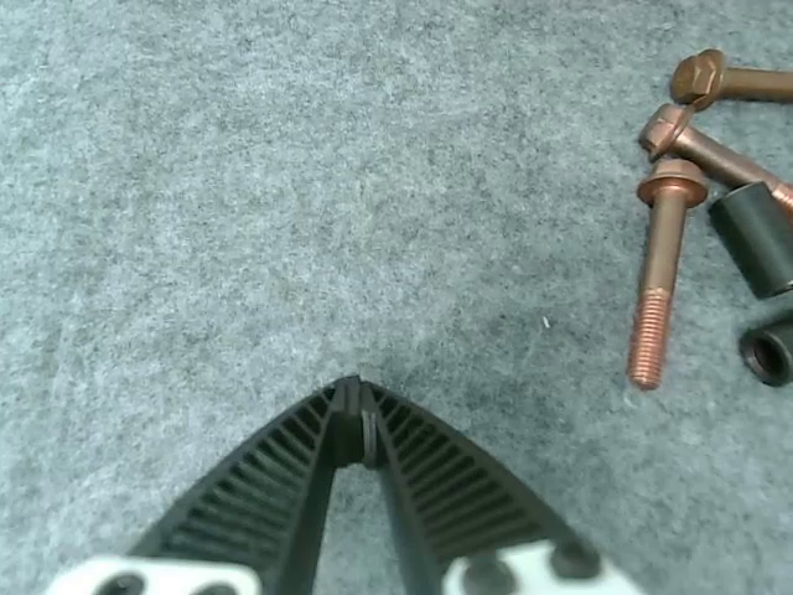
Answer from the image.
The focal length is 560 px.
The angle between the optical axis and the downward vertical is 21 degrees.
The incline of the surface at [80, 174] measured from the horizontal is 0 degrees.
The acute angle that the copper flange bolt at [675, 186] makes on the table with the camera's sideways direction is 79 degrees.
